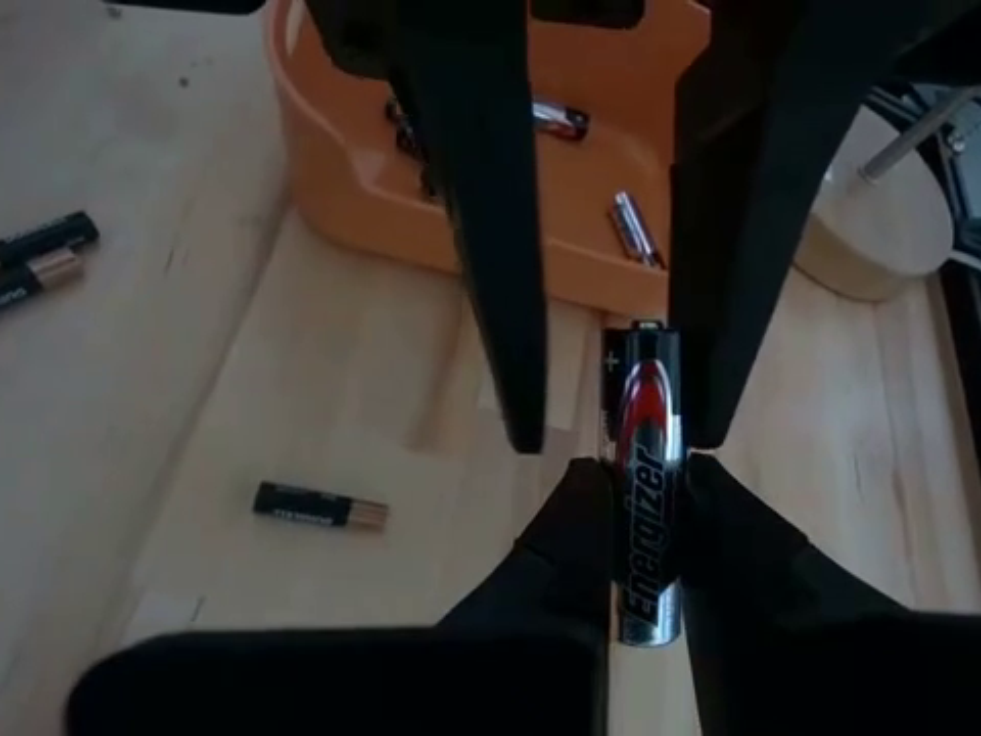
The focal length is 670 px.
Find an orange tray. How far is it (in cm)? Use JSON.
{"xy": [608, 72], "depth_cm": 33.7}
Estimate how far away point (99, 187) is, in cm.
24.3
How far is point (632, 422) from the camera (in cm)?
9.9
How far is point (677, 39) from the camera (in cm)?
32.0
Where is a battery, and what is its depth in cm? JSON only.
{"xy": [644, 450], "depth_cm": 9.8}
